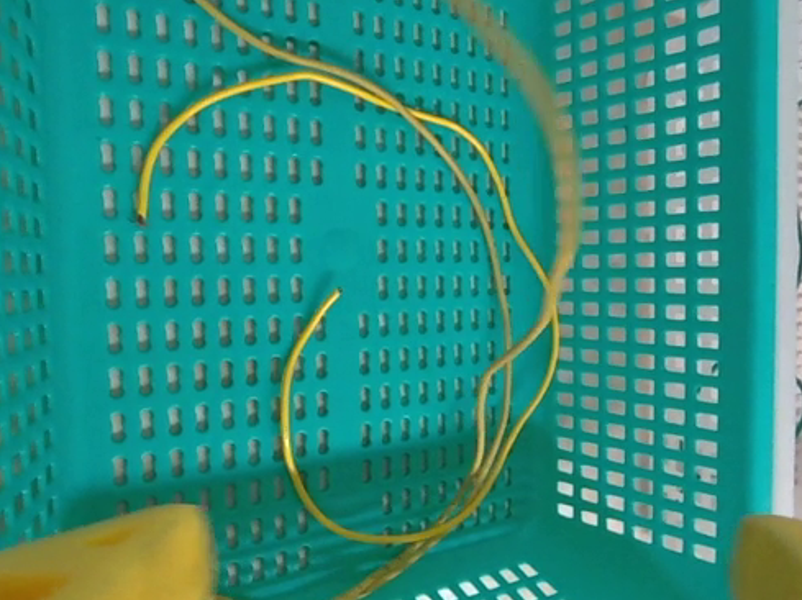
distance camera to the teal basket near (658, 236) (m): 0.262
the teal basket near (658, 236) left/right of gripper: right
